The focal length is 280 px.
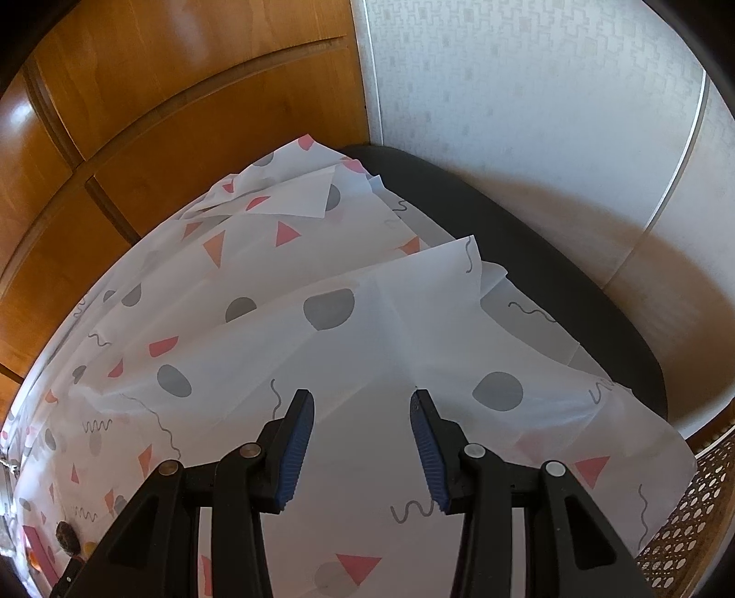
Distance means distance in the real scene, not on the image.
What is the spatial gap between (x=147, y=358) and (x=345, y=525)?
0.230 meters

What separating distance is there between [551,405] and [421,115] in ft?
1.203

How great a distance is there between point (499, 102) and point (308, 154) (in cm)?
20.9

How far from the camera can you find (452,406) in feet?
0.558

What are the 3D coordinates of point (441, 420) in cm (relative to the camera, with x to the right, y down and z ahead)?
(2.8, 3.5, 9.2)

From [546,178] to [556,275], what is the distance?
104 millimetres

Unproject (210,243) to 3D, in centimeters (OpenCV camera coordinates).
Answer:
(-14.9, -7.7, 24.3)

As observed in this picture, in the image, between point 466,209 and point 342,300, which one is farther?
point 466,209

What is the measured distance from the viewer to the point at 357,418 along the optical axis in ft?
0.585

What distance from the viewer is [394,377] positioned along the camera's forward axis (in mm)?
183

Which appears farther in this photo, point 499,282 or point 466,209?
point 466,209

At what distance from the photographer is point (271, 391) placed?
0.605 feet

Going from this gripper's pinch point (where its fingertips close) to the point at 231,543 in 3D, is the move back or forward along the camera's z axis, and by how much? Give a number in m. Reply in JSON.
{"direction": "back", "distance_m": 0.087}

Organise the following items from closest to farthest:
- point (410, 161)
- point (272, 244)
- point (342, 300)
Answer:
point (342, 300) < point (272, 244) < point (410, 161)

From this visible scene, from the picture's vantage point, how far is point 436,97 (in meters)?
0.260

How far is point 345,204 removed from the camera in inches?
10.70

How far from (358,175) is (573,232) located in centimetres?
24.0

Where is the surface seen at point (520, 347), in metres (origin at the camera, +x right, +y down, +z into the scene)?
(0.120, 0.020, 0.190)

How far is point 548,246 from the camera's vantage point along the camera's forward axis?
0.245m

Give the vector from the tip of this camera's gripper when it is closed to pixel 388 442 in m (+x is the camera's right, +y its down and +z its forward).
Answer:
(0.016, 0.041, 0.040)

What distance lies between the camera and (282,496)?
65 mm

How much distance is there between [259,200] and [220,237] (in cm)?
5.5

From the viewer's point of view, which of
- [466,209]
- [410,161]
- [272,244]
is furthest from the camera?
[410,161]

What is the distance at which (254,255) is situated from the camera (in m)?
0.251

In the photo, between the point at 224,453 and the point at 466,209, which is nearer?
the point at 224,453

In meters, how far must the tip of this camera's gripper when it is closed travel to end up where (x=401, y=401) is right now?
0.059

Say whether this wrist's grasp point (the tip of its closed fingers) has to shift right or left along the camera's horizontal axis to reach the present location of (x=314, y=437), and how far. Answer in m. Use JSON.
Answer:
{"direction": "left", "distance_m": 0.033}
